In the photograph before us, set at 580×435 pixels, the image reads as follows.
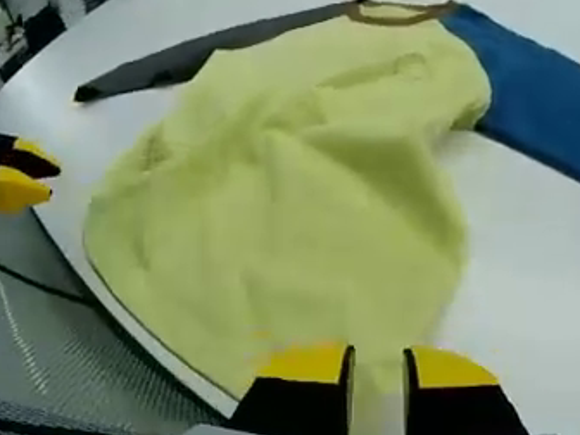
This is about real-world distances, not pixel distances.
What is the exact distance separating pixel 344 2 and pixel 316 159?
0.311m

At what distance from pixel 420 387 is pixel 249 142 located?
0.728 feet

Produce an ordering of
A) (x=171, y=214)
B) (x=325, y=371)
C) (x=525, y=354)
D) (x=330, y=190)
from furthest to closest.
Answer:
(x=171, y=214)
(x=330, y=190)
(x=525, y=354)
(x=325, y=371)

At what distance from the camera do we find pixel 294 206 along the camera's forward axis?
22.0 cm

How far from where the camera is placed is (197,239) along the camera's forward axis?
0.774 ft

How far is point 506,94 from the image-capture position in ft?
0.750

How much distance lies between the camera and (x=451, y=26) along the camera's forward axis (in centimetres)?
30.7

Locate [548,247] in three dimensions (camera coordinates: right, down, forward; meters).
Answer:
(0.130, 0.019, 0.154)

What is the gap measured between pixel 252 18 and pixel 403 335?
0.495 metres

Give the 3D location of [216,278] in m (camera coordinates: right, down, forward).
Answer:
(-0.044, 0.036, 0.213)

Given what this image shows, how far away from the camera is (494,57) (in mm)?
259

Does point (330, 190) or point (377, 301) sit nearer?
point (377, 301)

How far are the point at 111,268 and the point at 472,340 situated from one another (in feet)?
0.793

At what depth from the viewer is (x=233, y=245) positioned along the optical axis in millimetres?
222

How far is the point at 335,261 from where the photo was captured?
0.619 ft

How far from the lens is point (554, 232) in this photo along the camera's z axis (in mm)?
157

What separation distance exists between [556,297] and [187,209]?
0.233 m

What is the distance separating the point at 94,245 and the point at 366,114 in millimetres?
240

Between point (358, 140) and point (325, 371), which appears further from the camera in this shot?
point (358, 140)

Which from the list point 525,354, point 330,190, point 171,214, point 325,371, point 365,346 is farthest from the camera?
point 171,214

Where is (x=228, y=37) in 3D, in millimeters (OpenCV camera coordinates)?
(-95, -244, 459)

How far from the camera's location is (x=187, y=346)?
19.4cm

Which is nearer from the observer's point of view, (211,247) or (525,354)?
(525,354)
